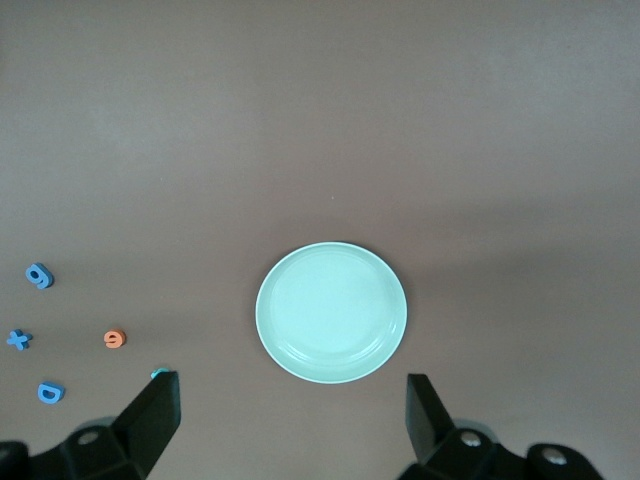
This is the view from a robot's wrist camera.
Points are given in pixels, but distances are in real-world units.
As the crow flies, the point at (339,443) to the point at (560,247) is 42.0 cm.
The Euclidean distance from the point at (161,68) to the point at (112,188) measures 16.4 cm.
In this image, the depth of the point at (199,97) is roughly 47.1 cm.
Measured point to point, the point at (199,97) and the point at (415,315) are 39.7 cm apart.
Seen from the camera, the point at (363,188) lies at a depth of 49.3 cm.
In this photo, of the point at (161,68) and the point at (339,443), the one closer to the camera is the point at (161,68).
